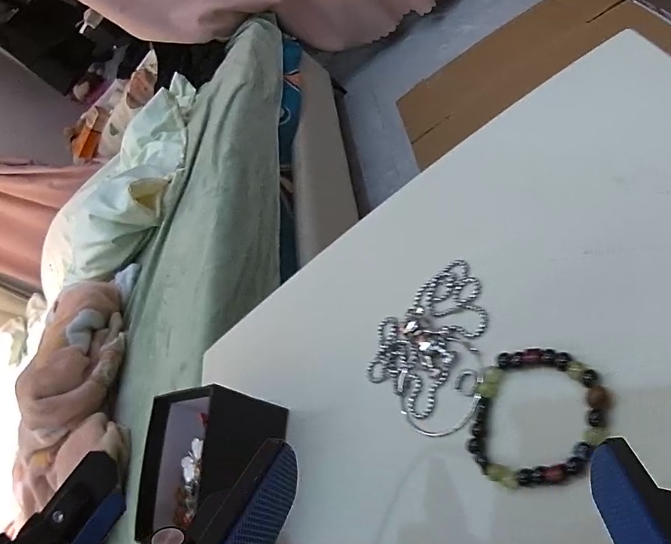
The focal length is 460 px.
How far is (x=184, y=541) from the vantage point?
0.074 metres

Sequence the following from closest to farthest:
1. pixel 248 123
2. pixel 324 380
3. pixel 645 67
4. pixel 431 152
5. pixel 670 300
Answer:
pixel 670 300 < pixel 645 67 < pixel 324 380 < pixel 248 123 < pixel 431 152

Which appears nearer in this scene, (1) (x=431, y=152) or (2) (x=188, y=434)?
(2) (x=188, y=434)

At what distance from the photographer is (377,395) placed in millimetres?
245

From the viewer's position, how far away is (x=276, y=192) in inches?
29.97

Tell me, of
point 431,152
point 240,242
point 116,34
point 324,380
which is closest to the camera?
point 324,380

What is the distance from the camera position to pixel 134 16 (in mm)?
1174

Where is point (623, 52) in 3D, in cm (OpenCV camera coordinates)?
(15.7, -13.6, 21.0)

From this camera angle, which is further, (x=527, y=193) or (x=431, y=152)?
(x=431, y=152)

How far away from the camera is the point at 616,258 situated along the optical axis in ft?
0.561

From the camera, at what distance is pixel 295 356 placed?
1.044ft

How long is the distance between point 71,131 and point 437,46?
1.861 m

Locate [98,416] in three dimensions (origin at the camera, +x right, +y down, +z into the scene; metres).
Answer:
(-0.329, 0.178, 0.547)

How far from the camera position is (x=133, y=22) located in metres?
1.178

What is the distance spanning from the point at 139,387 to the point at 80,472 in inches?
16.87

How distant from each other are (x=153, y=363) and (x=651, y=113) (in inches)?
22.34

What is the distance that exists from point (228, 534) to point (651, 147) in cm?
22.4

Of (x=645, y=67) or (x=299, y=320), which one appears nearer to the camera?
(x=645, y=67)

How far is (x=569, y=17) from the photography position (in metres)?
0.919

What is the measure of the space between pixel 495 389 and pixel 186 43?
139.1 centimetres

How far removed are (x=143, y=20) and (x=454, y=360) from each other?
56.55 inches

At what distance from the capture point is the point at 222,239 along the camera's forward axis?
0.591 meters

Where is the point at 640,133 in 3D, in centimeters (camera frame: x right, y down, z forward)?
(14.4, -7.4, 18.4)
